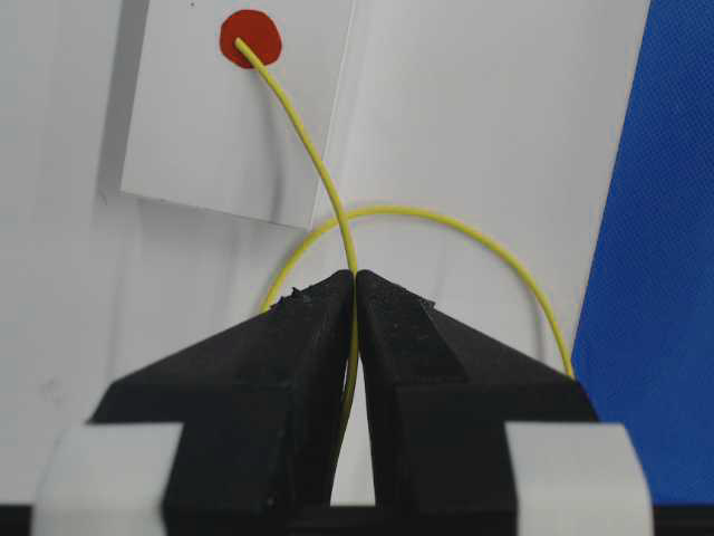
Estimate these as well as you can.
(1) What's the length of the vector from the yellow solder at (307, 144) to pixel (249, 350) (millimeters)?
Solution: Around 98 millimeters.
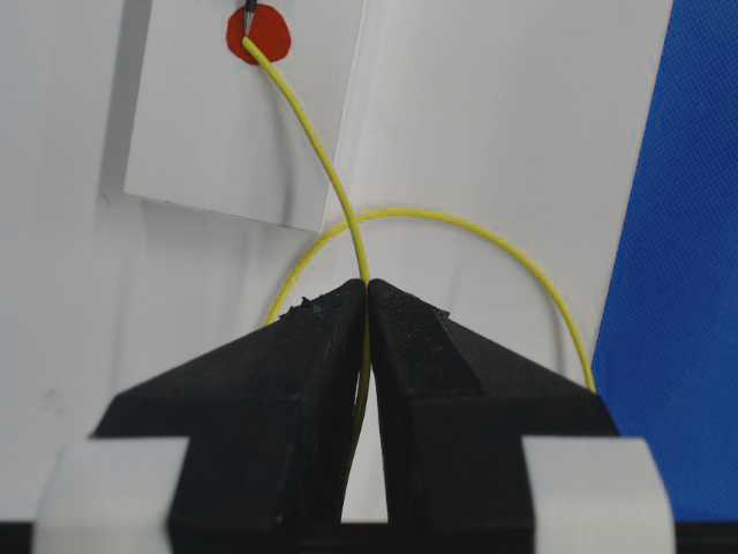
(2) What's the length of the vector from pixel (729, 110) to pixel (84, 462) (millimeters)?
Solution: Around 215 millimeters.
